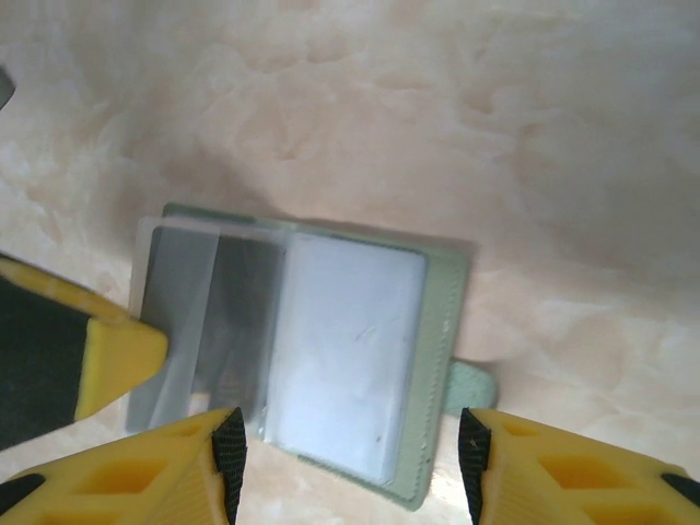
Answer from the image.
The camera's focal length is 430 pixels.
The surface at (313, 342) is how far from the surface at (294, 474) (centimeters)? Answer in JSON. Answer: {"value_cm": 6.5}
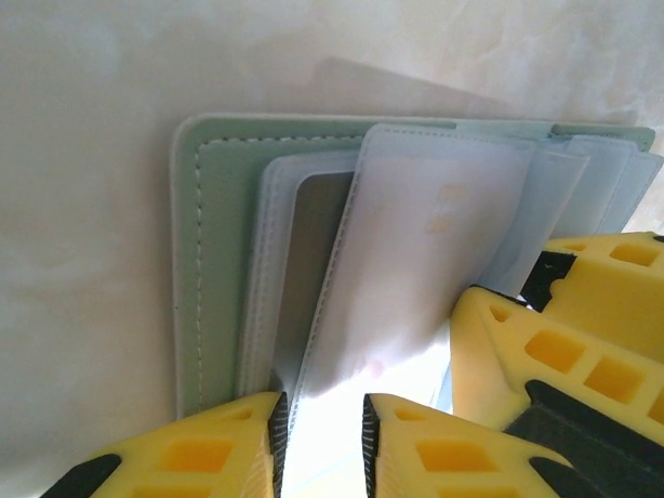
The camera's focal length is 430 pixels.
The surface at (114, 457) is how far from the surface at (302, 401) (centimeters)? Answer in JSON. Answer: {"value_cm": 4.6}
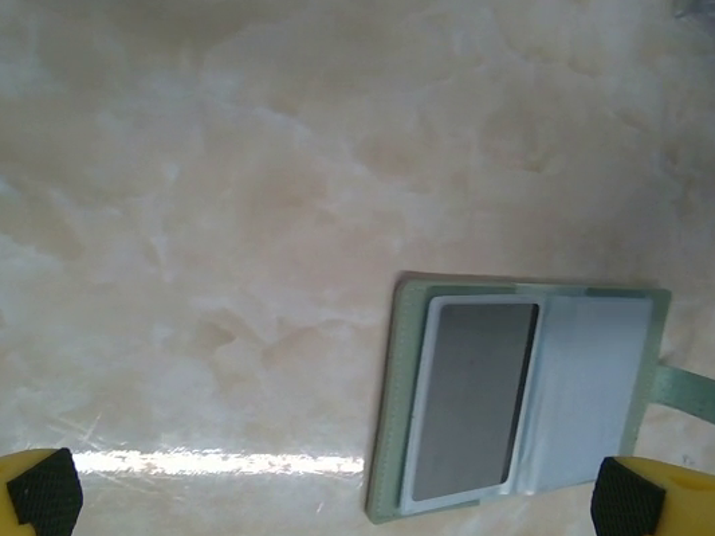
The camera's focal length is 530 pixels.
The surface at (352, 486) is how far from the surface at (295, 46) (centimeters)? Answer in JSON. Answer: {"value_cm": 16.7}
